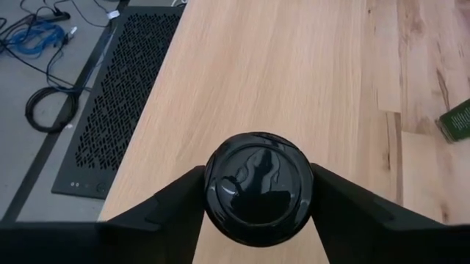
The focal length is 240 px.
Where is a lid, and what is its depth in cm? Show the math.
Pixel: (221, 192)
Edge pixels: (255, 245), (261, 133)
Size in pixels = sqrt((261 - 255)^2 + (245 - 133)^2) = 112 px
Physical size: about 4.1 cm
Depth = focal length * physical size / size in pixels = 240 * 4.1 / 112 = 8.8 cm
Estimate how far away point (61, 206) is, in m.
1.106
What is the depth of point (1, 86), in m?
1.428
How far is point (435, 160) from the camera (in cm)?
33.4
